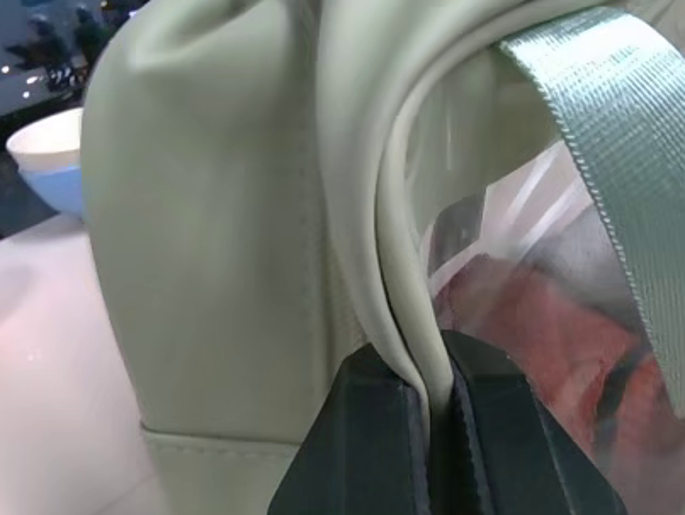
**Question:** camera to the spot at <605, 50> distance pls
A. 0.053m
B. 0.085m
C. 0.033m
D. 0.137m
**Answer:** B.

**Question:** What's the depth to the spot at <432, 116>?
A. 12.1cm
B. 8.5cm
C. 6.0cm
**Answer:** B.

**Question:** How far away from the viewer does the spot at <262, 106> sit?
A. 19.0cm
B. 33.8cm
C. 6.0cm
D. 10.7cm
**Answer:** D.

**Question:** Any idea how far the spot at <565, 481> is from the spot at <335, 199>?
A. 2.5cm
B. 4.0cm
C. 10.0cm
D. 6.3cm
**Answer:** B.

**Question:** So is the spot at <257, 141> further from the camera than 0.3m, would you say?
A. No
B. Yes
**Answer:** A.

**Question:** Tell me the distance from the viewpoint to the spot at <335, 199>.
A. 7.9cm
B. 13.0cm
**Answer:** A.

